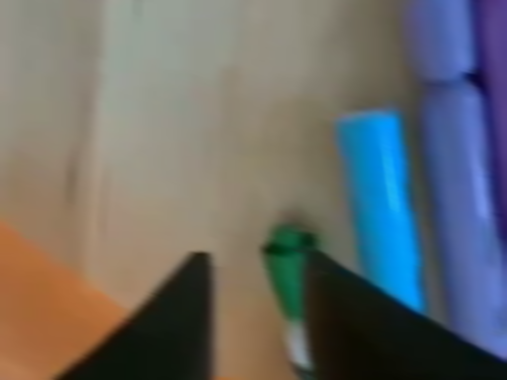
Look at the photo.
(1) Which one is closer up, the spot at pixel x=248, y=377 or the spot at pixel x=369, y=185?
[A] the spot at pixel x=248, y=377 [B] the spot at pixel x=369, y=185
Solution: B
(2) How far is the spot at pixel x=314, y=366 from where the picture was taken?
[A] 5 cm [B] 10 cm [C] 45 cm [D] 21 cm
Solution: B
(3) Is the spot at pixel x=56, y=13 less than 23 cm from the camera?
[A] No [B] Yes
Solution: B
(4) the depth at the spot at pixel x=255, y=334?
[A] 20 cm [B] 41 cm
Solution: A
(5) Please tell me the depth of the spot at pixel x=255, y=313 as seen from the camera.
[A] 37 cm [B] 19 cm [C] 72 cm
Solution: B
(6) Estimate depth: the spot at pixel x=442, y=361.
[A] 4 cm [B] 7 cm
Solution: B
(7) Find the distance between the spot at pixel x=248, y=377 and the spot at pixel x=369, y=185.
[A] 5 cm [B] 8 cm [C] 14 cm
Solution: B
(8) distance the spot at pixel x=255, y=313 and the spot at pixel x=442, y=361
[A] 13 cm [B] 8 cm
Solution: A
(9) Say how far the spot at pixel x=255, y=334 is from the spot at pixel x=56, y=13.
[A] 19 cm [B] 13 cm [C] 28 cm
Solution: B
